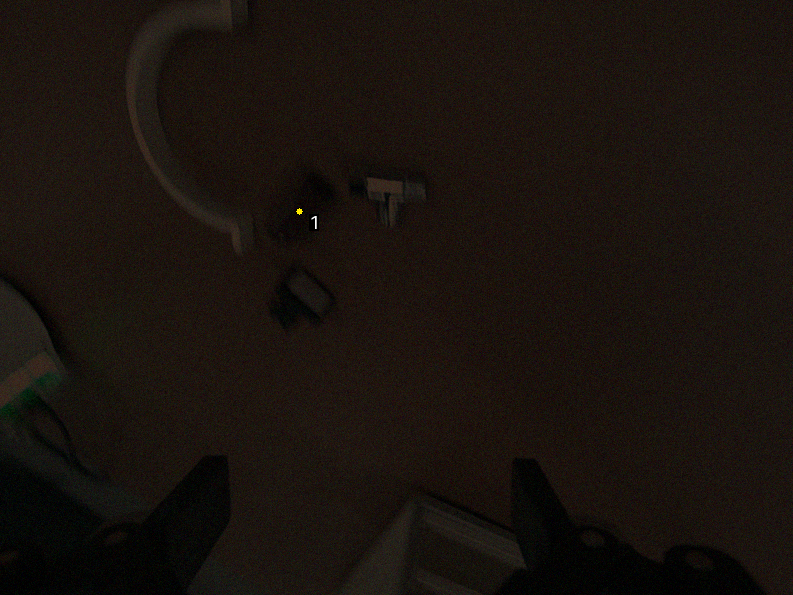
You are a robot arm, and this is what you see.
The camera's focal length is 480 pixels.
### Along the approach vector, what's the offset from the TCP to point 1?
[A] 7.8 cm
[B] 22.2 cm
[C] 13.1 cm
B

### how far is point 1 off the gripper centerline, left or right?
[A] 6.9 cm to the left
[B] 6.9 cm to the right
A

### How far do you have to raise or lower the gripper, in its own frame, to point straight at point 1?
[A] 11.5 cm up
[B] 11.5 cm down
A

